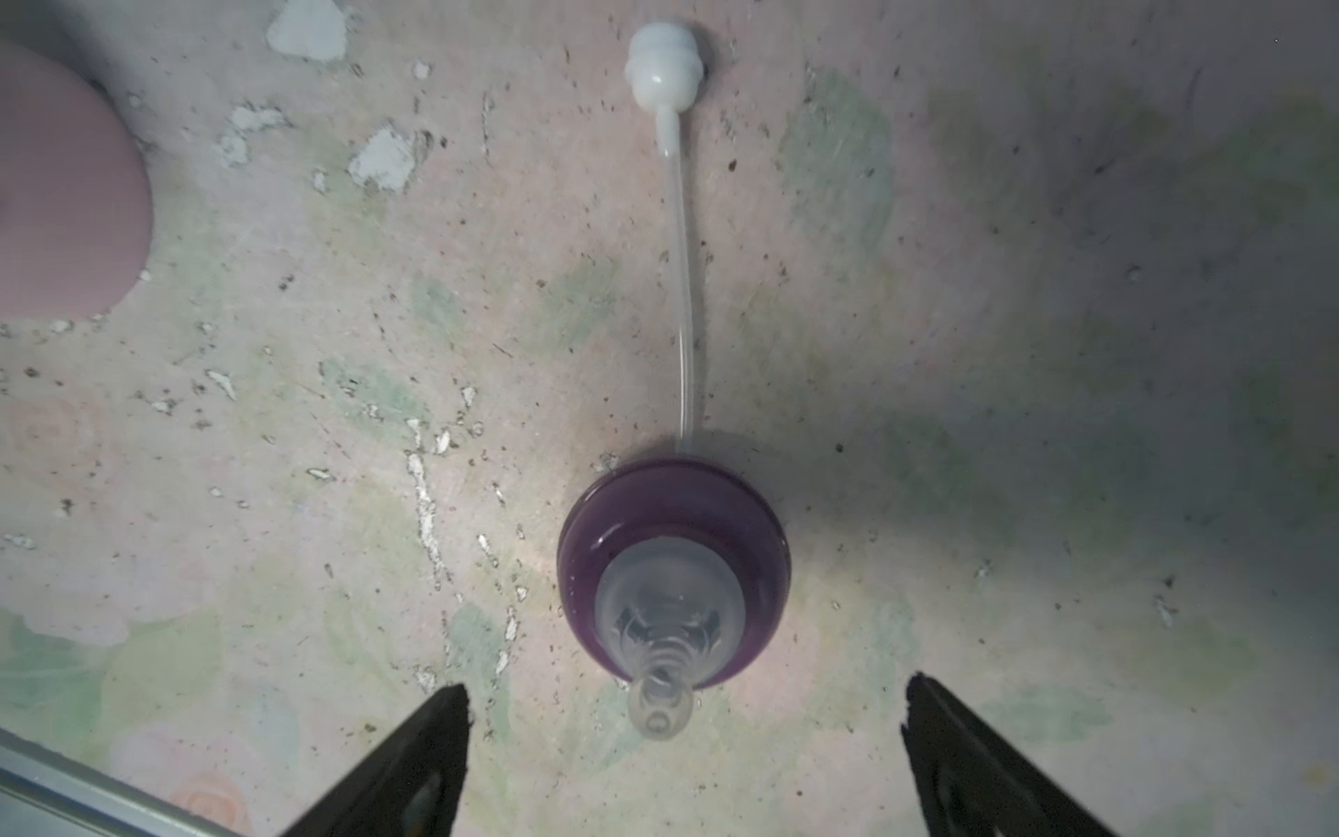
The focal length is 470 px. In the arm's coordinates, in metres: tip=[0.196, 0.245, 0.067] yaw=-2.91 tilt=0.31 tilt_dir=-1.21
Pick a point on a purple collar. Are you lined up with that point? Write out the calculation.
Purple collar: pixel (673, 515)
Spot straight below the gripper: (682, 642)
Error right in the picture ≈ -0.002 m
Error up in the picture ≈ 0.026 m
Picture right, in the arm's axes = (cos(yaw), sin(yaw)) = (cos(-2.91), sin(-2.91)) = (-0.973, -0.230)
Picture up, in the arm's axes = (-sin(yaw), cos(yaw)) = (0.230, -0.973)
Move = error right × picture right + error up × picture up = -0.002 × (-0.973, -0.230) + 0.026 × (0.230, -0.973) = (0.008, -0.025) m
New position = tip + move = (0.196, 0.245) + (0.008, -0.025) = (0.204, 0.220) m
Distance to move = √(0.008² + (-0.025)²) = 0.026 m
Lined up (within 0.02 m)? 0.026 ≥ 0.02, so no
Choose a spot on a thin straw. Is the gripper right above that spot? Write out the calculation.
Thin straw: pixel (683, 289)
Spot straight below the gripper: (682, 642)
Error right in the picture ≈ -0.001 m
Error up in the picture ≈ 0.081 m
Picture right, in the arm's axes = (cos(yaw), sin(yaw)) = (cos(-2.91), sin(-2.91)) = (-0.973, -0.230)
Picture up, in the arm's axes = (-sin(yaw), cos(yaw)) = (0.230, -0.973)
Move = error right × picture right + error up × picture up = -0.001 × (-0.973, -0.230) + 0.081 × (0.230, -0.973) = (0.020, -0.079) m
New position = tip + move = (0.196, 0.245) + (0.020, -0.079) = (0.216, 0.166) m
Distance to move = √(0.020² + (-0.079)²) = 0.081 m
Lined up (within 0.02 m)? 0.081 ≥ 0.02, so no
